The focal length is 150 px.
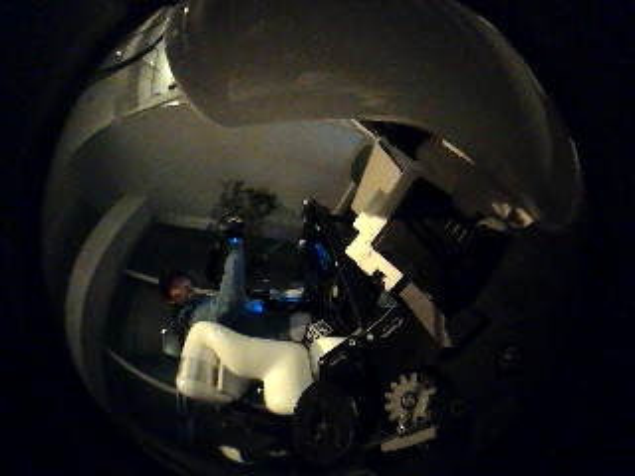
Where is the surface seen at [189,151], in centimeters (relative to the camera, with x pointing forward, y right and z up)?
(136.8, -159.9, 104.9)

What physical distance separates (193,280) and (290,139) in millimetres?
2119

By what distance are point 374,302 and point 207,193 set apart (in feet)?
7.81

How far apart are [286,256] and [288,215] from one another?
71.8cm

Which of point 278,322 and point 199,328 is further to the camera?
point 278,322

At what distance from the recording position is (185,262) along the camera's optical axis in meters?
1.65

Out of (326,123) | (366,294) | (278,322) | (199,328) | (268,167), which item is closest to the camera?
(199,328)

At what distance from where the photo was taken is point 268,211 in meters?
2.19

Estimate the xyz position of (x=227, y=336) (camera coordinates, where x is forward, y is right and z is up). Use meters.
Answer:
(0.216, -0.163, -0.188)

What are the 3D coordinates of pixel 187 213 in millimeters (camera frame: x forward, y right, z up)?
(2011, -2147, 356)

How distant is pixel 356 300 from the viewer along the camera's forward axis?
0.50m

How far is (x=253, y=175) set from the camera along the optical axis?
69.77 inches

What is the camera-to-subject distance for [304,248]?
117.8cm

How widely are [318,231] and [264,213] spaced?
1.55 meters

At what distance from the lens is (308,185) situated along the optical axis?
1978 millimetres

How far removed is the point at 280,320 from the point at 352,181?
1863mm

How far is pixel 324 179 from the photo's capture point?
6.333ft

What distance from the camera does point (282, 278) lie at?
2.22 m

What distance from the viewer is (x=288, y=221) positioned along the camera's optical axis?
238.8cm

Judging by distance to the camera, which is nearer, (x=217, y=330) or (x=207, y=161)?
(x=217, y=330)

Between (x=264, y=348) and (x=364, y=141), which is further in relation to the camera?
(x=364, y=141)

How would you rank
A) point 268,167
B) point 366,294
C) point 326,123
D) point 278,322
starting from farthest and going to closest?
point 268,167 → point 326,123 → point 278,322 → point 366,294

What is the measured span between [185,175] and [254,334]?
86.68 inches
